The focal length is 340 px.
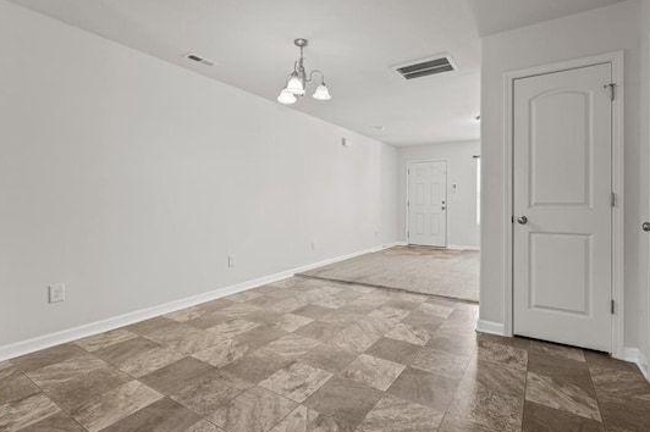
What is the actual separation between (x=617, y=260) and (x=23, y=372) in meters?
4.00

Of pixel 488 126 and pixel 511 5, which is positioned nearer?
pixel 511 5

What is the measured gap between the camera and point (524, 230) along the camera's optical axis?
2.57 metres

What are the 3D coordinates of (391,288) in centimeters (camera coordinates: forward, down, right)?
(416, 89, 83)

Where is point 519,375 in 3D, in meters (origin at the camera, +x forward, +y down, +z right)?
(2.07, 0.99, 1.22)

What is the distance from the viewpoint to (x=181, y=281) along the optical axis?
357 cm

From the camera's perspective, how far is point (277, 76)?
3664 mm

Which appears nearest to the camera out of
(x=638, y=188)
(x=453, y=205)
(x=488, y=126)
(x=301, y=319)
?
(x=638, y=188)

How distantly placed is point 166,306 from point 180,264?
423 millimetres

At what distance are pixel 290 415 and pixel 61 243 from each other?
2242mm

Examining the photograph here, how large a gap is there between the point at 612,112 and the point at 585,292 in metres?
1.30

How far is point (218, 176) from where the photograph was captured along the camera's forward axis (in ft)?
12.8

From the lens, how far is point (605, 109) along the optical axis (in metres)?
2.24

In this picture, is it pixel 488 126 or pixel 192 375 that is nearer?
pixel 192 375

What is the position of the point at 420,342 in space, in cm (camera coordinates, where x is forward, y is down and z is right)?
(260, 97, 75)

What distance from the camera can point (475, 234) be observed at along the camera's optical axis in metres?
7.34

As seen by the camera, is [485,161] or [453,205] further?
[453,205]

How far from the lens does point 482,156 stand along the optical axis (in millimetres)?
2758

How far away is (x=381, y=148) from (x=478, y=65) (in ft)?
14.1

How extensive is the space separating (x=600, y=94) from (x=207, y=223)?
3.75 meters

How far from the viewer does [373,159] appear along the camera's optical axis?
7.23 metres

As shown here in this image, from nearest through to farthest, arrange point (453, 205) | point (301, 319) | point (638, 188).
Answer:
point (638, 188)
point (301, 319)
point (453, 205)

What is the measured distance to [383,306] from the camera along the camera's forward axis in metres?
3.48
